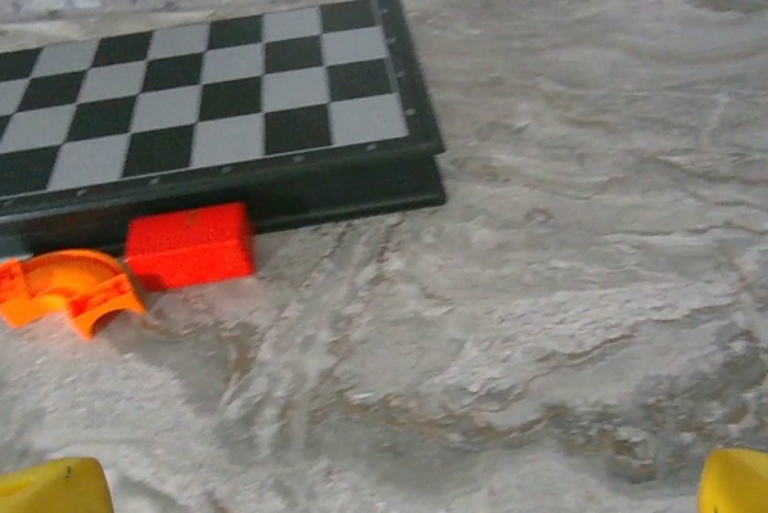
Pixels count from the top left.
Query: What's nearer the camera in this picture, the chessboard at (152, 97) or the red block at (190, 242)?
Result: the red block
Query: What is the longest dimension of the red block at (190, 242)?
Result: roughly 64 millimetres
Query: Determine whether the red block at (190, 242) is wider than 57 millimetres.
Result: no
